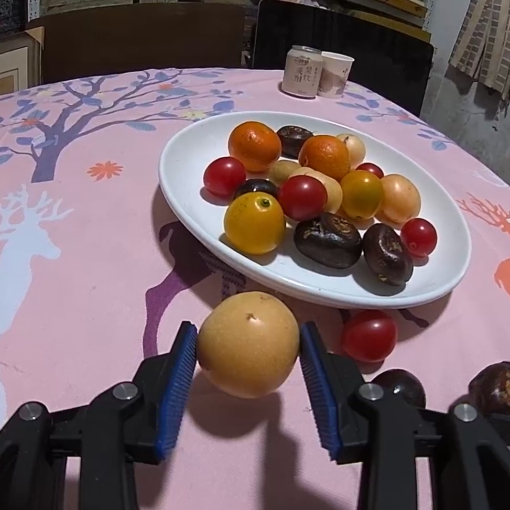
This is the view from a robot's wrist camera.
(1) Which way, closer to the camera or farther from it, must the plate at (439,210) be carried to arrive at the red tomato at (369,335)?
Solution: Closer.
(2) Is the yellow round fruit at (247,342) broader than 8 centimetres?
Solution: No.
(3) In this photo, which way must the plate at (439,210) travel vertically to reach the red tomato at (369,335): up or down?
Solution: Down.
